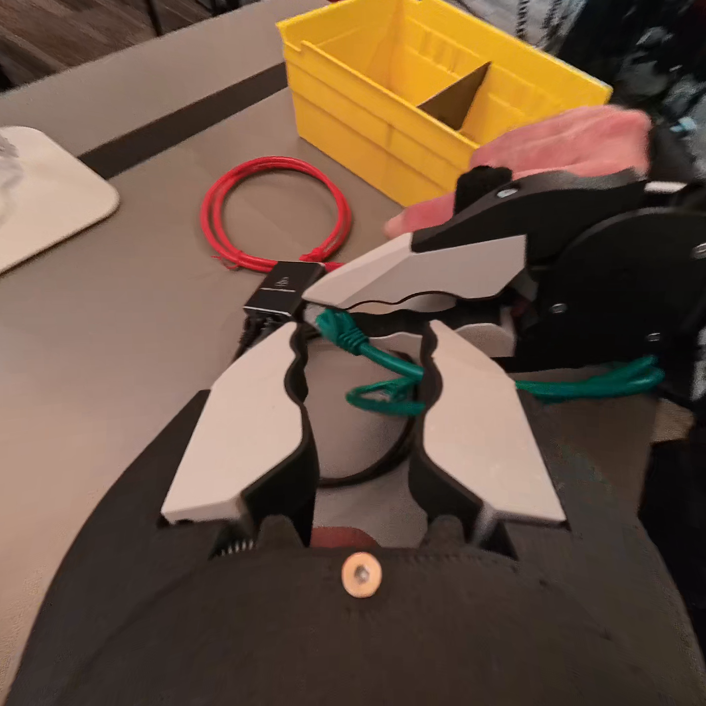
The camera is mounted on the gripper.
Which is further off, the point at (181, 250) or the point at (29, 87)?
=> the point at (29, 87)
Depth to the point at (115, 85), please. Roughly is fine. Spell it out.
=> sixteen inches
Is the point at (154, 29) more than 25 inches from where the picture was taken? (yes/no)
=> yes
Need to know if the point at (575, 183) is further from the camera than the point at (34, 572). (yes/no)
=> no
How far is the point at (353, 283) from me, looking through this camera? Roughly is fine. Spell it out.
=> six inches
